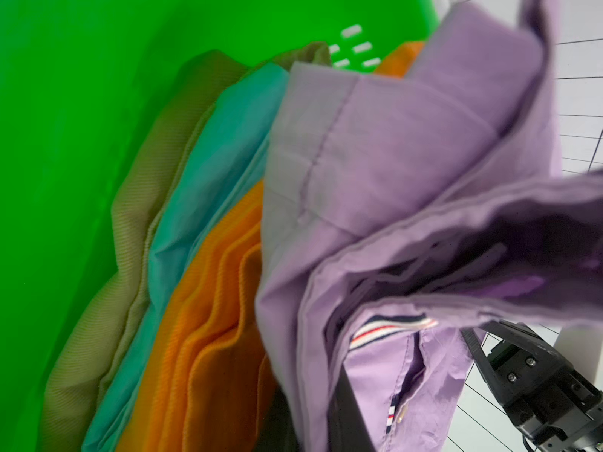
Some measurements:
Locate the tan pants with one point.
(x=121, y=242)
